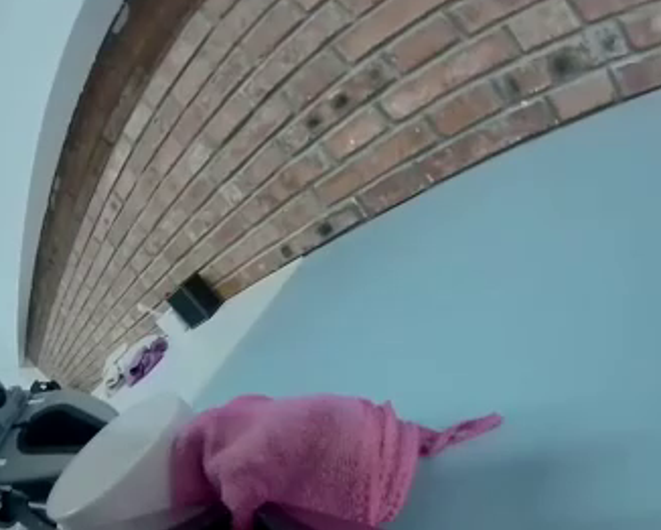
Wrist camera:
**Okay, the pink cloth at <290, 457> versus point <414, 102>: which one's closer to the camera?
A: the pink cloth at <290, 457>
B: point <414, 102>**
A

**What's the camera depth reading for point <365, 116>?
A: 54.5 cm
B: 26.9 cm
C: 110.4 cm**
A

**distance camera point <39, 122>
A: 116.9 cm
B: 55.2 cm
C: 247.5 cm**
B

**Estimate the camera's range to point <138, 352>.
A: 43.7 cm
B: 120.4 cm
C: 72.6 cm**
C

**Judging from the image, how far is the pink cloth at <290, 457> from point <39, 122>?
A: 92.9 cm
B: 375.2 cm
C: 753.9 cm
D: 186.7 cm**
A

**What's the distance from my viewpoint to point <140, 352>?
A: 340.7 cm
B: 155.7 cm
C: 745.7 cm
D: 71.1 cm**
D

